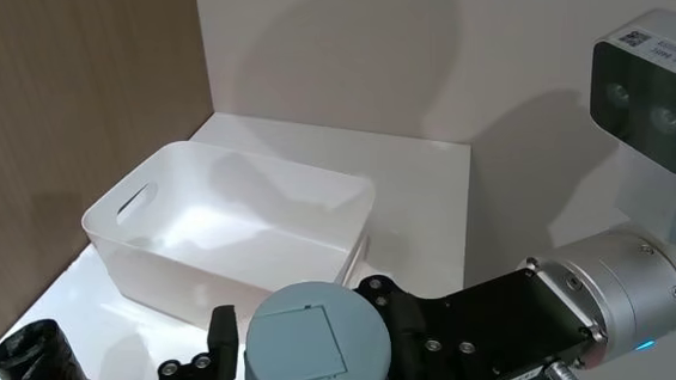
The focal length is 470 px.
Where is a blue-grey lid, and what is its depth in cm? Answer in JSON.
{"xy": [318, 348], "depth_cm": 16.5}
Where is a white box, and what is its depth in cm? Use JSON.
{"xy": [209, 226], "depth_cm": 67.1}
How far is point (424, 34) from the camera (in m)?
0.725
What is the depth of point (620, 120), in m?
0.175
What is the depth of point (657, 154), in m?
0.168
